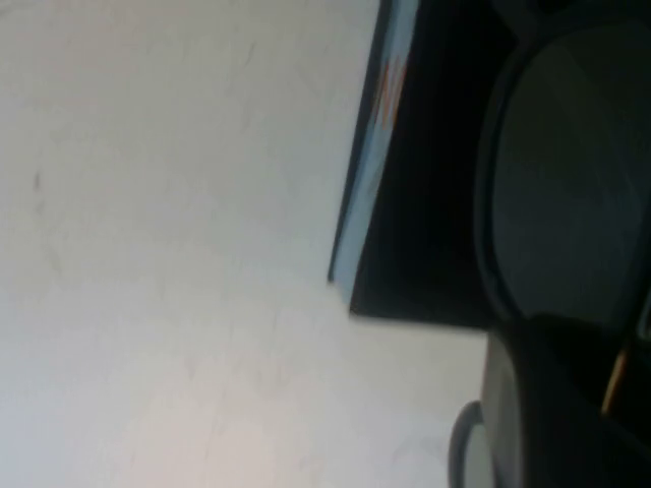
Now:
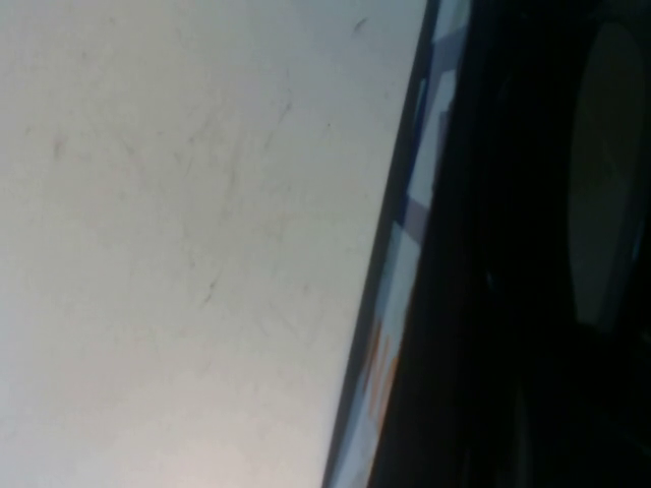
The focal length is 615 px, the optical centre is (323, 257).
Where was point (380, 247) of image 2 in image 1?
[382, 22]
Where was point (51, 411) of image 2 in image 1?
[122, 167]
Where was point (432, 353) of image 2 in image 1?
[432, 72]
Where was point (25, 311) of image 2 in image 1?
[99, 79]
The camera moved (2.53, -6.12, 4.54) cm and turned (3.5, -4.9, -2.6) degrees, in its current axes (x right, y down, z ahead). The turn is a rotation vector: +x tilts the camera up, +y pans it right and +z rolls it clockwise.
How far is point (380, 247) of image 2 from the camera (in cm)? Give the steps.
Match in image 1: (382, 22)
Lens distortion: small
With the camera's turn undone = (382, 22) rotated by (-3.5, 4.9, 2.6) degrees = (444, 66)
Parallax in y = 66 - 247 = -181 px
Pixels from centre = 66 - 257 = -191 px
Depth = (focal length × move down - pixels from centre × move ahead) / parallax = (615 × (-6.12) - (-191) × 4.54) / (-181) = (-3763.8 - (-867.14)) / (-181) = -2896.66 / (-181) = 16.0 cm
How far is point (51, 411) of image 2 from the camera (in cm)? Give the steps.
Match in image 1: (122, 167)
Lens distortion: small
With the camera's turn undone = (122, 167) rotated by (-3.5, 4.9, 2.6) degrees = (183, 199)
Parallax in y = 199 - 411 = -212 px
Pixels from centre = 199 - 257 = -58 px
Depth = (focal length × move down - pixels from centre × move ahead) / parallax = (615 × (-6.12) - (-58) × 4.54) / (-212) = (-3763.8 - (-263.32)) / (-212) = -3500.48 / (-212) = 16.5 cm
